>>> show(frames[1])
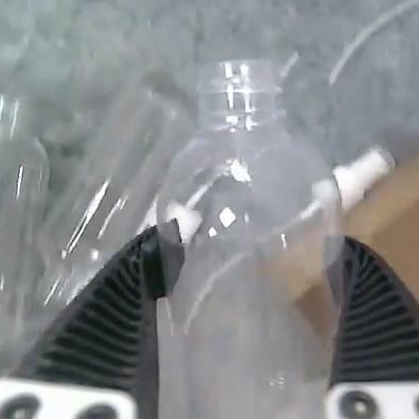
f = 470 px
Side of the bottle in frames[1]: left.
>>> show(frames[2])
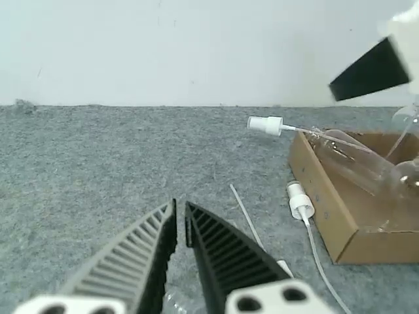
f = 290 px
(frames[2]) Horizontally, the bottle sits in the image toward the right.
